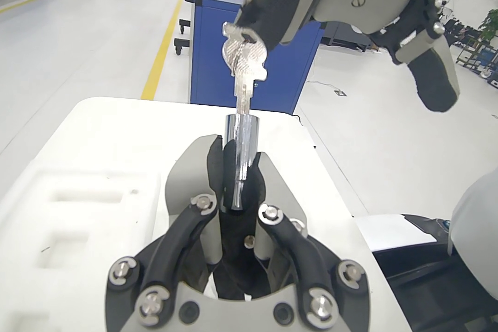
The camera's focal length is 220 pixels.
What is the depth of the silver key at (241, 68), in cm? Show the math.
Physical span ≈ 2.2 cm
Opposite edges: (229, 68), (265, 68)
Span in pixels = 265 - 229 = 36 px
Depth = focal length · physical span / span in pixels = 220 · 2.2 / 36 = 13.4 cm
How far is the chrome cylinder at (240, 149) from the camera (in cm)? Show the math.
Physical span ≈ 4.9 cm
Opposite edges: (237, 210), (242, 114)
Span in pixels = √((242 - 237)² + (210 - 114)²) = 96 px
Depth = focal length · physical span / span in pixels = 220 · 4.9 / 96 = 11.2 cm
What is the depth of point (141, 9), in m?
3.70
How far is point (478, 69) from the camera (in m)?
4.87
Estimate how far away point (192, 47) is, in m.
1.03
